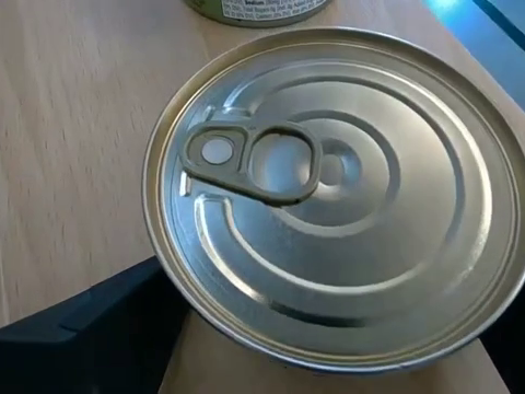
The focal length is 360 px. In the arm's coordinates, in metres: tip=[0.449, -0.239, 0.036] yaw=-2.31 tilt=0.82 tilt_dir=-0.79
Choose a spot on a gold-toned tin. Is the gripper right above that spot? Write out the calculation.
Gold-toned tin: pixel (340, 196)
Going straight down, the gripper lands at: (324, 259)
Gap right in the picture ≈ -0.002 m
Gap up in the picture ≈ 0.004 m
Picture right, in the arm's axes = (cos(yaw), sin(yaw)) = (cos(-2.31), sin(-2.31)) = (-0.674, -0.739)
Picture up, in the arm's axes = (-sin(yaw), cos(yaw)) = (0.739, -0.674)
Move = gap right · picture right + gap up · picture up = -0.002 · (-0.674, -0.739) + 0.004 · (0.739, -0.674) = (0.004, -0.001) m
Target = tip + move = (0.449, -0.239) + (0.004, -0.001) = (0.453, -0.240) m
Distance to move = √(0.004² + (-0.001)²) = 0.004 m
Lined up (within 0.02 m)? 0.004 < 0.02, so yes
